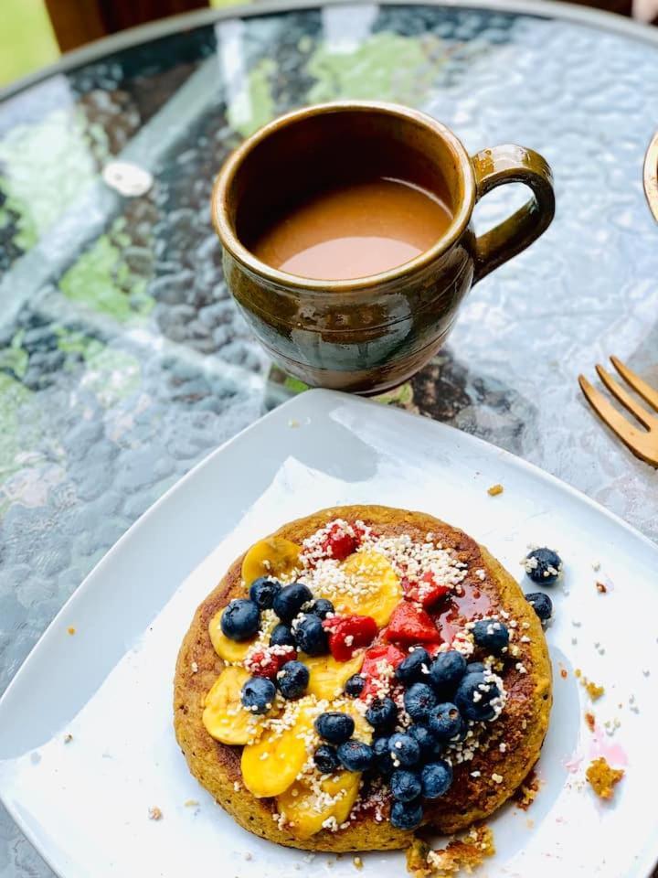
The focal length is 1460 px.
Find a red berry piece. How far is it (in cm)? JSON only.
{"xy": [349, 634], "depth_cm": 52.6}
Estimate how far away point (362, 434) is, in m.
0.594
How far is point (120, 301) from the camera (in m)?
0.697
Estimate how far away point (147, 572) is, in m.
0.575
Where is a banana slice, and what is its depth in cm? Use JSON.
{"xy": [277, 756], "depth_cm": 51.1}
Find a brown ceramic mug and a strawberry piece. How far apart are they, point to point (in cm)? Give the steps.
Brown ceramic mug: at (396, 296), depth ≈ 54.3 cm
Strawberry piece: at (378, 666), depth ≈ 52.0 cm
Gap across the image ≈ 13.4 cm
Depth gap = 54.3 - 52.0 = 2.3 cm
Total distance = √(gap across the image² + depth gap²) = √(13.4² + 2.3²) = 13.6 cm
